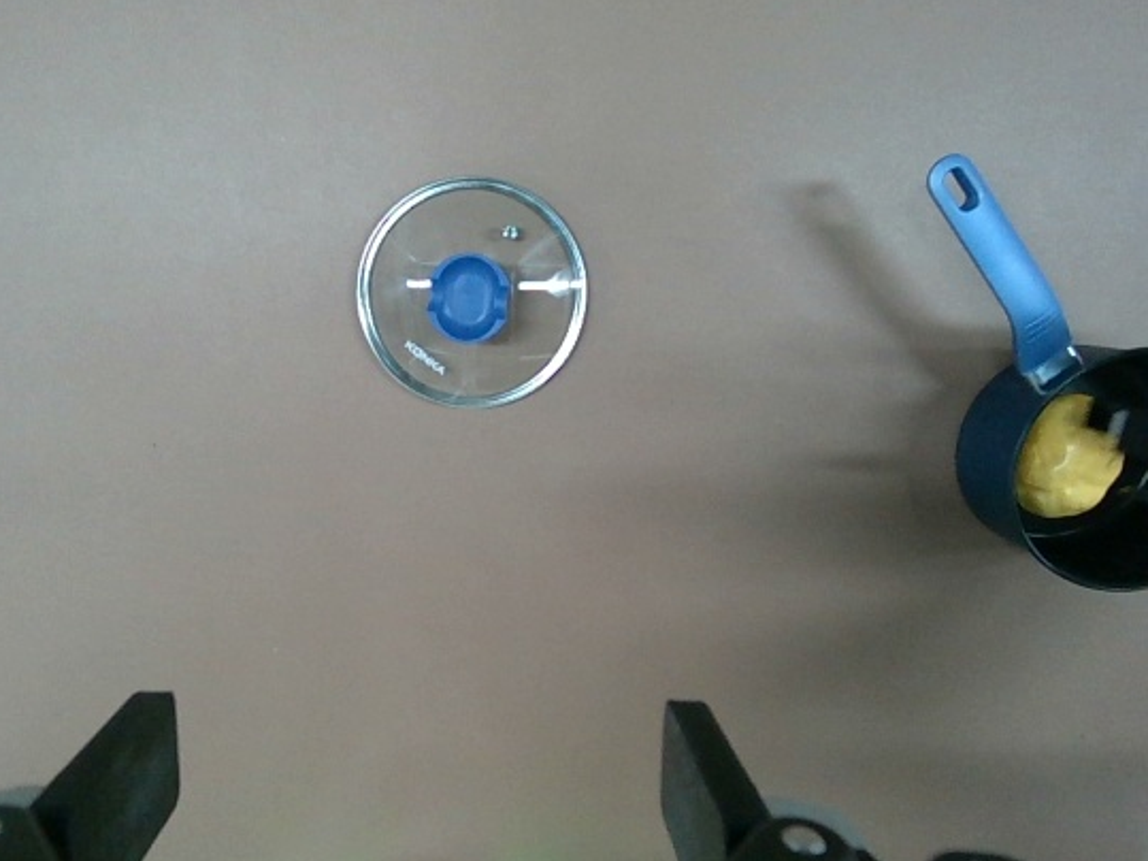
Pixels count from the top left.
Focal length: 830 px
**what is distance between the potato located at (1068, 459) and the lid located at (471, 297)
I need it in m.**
0.429

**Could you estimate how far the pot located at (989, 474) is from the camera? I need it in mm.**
580

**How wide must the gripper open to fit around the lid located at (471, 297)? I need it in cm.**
17.2

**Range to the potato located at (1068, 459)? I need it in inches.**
22.4

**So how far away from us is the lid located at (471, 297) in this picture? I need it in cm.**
56.5

